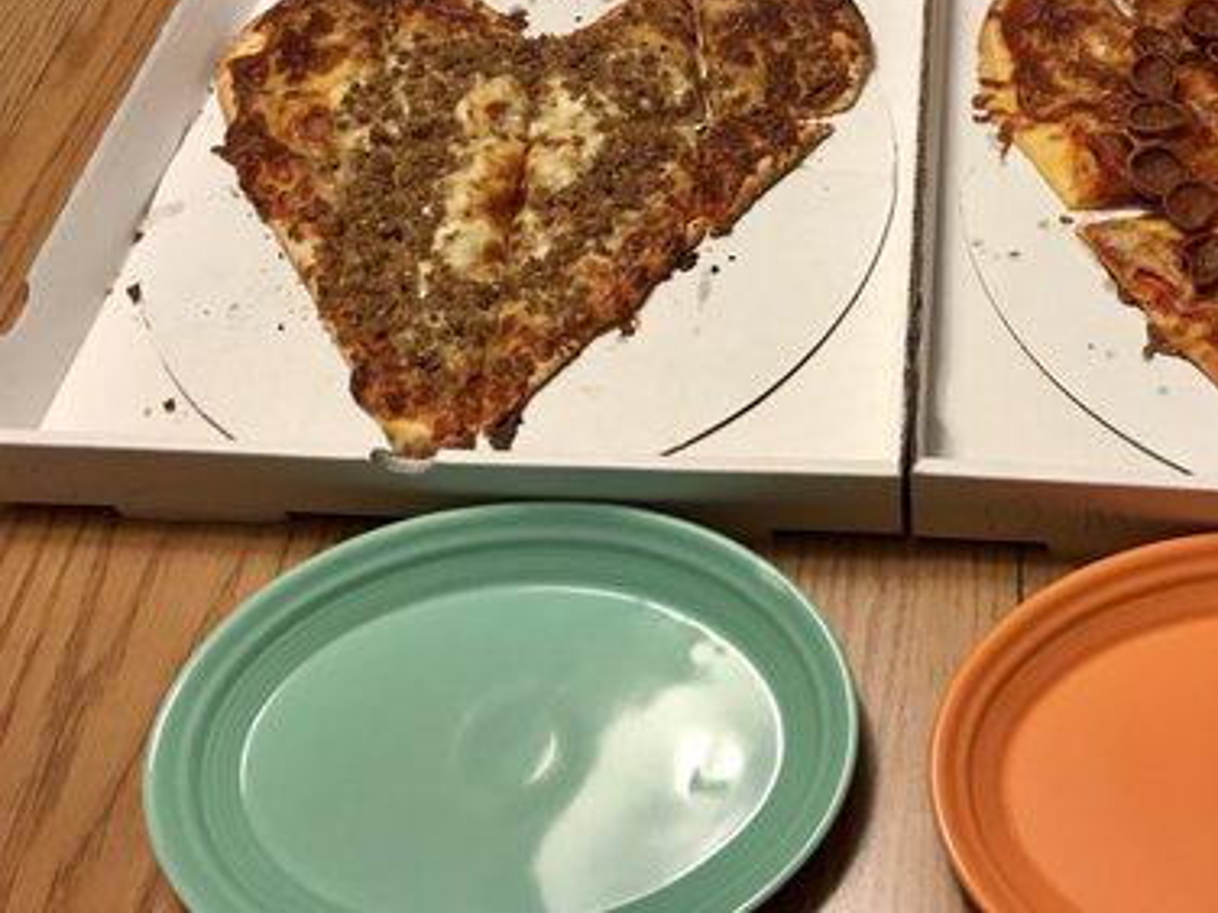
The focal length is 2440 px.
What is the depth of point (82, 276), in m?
1.183
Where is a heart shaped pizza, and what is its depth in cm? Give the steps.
Location: (516, 163)
Endpoints: (283, 241), (866, 53)
Size in pixels = sqrt((866 - 283)**2 + (241 - 53)**2) = 613 px
Actual size ~ 31.0 cm
Distance = focal length * actual size / size in pixels = 2440 * 31.0 / 613 = 123.4 cm
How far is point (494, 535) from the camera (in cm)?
105.8
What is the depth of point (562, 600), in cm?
105.6
